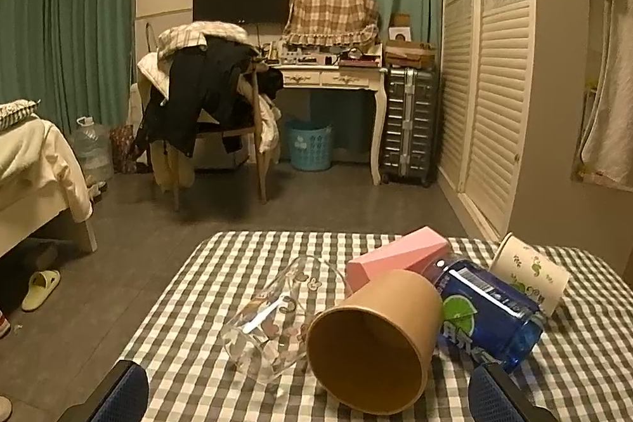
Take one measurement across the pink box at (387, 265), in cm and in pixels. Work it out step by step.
Physical span ≈ 10.9 cm
Endpoints: (346, 284), (445, 239)
Span in the image = sqrt((445 - 346)^2 + (284 - 239)^2) = 109 px
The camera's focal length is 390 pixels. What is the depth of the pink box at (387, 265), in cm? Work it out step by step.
Distance = focal length * physical span / span in the image = 390 * 10.9 / 109 = 39.0 cm
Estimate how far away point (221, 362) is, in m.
0.307
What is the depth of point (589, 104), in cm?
93.5
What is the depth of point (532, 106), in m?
0.975
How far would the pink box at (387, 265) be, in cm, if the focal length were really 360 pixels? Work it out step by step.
Distance = focal length * physical span / span in the image = 360 * 10.9 / 109 = 36.0 cm
